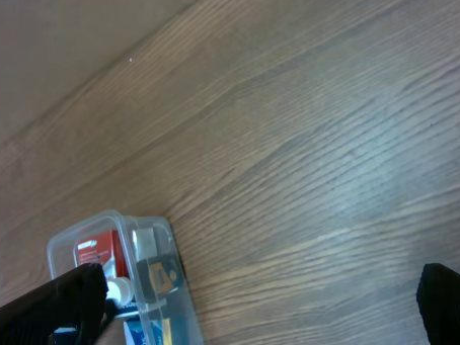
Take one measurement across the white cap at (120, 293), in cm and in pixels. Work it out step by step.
Physical size ≈ 3.4 cm
Opposite edges: (120, 277), (120, 307)
Size in the image = 307 − 277 = 30 px
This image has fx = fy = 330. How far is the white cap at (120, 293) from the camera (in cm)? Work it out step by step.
Distance = focal length × physical size / size in the image = 330 × 3.4 / 30 = 37.4 cm
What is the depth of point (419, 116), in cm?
35.2
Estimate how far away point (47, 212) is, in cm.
57.8
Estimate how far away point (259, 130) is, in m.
0.426
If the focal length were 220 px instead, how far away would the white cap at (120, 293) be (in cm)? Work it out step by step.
Distance = focal length × physical size / size in the image = 220 × 3.4 / 30 = 24.9 cm
